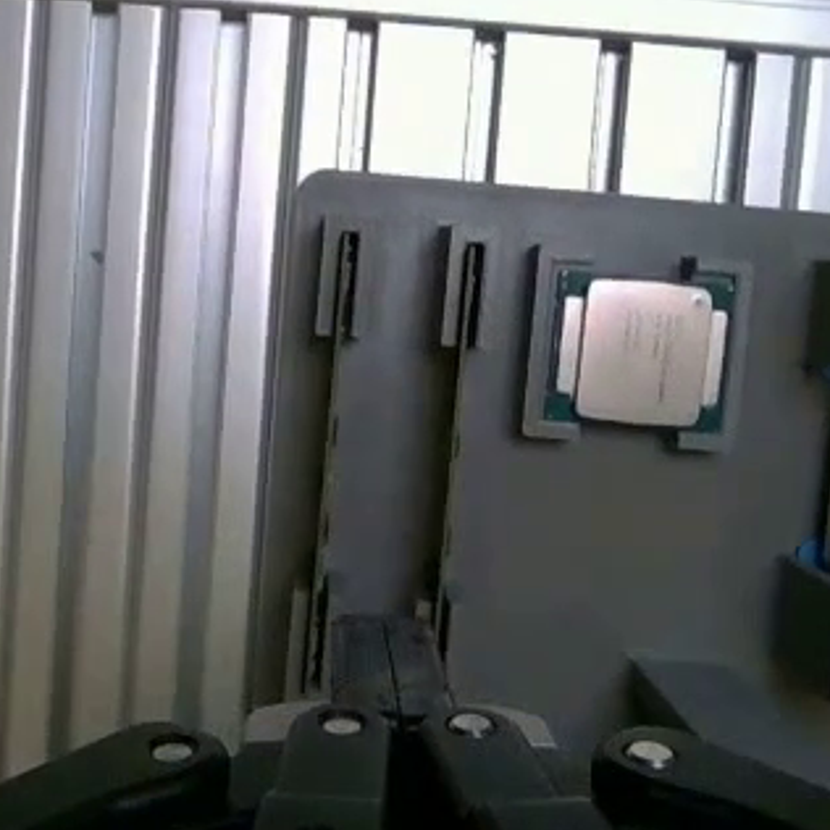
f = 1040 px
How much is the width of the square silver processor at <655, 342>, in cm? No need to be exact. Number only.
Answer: 4
